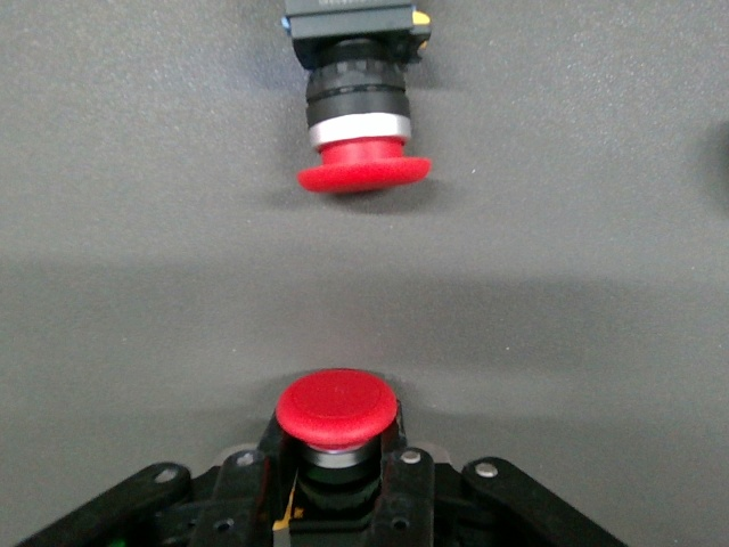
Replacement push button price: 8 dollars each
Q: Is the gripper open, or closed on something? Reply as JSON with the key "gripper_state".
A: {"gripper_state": "closed on an object"}
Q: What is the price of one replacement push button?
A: 8 dollars
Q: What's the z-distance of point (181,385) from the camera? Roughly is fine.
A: About 6 inches.
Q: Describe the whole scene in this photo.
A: A black gripper at the bottom of the photo holds a push button with a round red top above a plain grey surface. Another red mushroom-style push button, with a silver ring and a black body, lies on its side near the top. The rest of the surface looks mostly empty, with some soft shadows across it.
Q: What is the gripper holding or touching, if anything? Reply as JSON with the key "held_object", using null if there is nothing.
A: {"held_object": "push button with a round red top"}
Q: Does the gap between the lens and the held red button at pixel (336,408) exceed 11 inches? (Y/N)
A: N.
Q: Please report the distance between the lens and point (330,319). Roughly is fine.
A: About 6 inches.
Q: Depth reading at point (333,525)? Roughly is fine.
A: About 5 inches.
